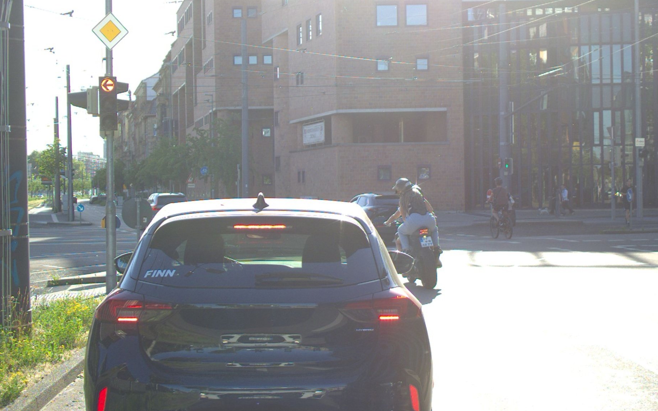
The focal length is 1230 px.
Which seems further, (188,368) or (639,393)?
(639,393)

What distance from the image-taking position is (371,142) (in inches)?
2949

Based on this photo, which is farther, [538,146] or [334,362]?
[538,146]

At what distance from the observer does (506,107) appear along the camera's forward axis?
7427 cm

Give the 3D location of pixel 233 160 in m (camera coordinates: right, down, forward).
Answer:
(-6.16, -2.87, 78.86)

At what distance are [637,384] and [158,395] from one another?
5166 mm

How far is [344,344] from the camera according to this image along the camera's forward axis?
5.50m

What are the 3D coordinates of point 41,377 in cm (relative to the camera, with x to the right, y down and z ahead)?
(-220, 131, 939)

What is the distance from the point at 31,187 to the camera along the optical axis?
1125 centimetres

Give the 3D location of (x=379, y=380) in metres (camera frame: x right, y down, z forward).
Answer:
(0.23, 0.78, 5.56)

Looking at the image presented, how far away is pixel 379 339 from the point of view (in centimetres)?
558

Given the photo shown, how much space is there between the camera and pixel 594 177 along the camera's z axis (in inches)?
2841

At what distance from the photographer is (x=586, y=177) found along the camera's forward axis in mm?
72221

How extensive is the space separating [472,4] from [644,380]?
6640 centimetres

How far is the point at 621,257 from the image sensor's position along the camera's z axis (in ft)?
90.0

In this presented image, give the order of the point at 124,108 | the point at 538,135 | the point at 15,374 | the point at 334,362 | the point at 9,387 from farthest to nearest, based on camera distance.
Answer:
the point at 538,135
the point at 124,108
the point at 15,374
the point at 9,387
the point at 334,362

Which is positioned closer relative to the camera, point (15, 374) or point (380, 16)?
point (15, 374)

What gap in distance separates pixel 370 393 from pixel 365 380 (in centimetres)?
7

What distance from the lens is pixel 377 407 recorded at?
564 cm

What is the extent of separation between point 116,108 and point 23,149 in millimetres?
7081

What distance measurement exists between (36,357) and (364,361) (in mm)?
5092

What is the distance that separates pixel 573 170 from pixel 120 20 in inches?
2241

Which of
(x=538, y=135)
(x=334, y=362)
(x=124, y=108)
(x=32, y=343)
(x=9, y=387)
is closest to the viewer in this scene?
(x=334, y=362)
